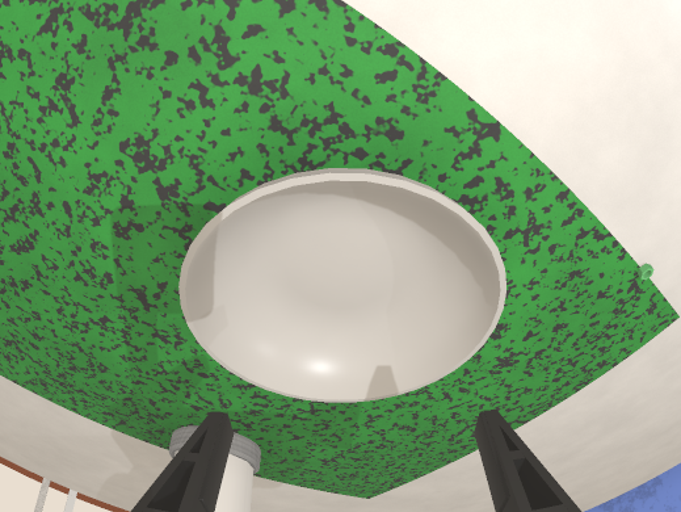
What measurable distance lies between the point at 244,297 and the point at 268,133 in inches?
3.48

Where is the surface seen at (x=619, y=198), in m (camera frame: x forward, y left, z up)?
(0.187, -0.151, 0.030)

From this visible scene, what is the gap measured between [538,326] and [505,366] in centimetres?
4.7

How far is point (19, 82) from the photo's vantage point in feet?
0.46

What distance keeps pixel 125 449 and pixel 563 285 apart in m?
0.47

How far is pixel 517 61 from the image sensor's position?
0.14 metres

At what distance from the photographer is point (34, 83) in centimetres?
14.3

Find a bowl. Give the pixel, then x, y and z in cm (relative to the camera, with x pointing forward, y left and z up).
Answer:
(343,285), at (21.8, -0.1, -1.6)

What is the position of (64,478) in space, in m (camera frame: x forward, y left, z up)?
(0.529, 0.475, -0.380)

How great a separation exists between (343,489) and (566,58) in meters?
0.49

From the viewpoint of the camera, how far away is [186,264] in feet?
0.53

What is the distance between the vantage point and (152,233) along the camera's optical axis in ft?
0.66

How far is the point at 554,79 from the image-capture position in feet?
0.49

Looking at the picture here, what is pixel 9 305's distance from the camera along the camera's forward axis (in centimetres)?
24.0

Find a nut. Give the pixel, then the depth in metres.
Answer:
(646, 272), 0.220 metres

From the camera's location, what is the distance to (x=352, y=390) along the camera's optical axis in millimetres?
233
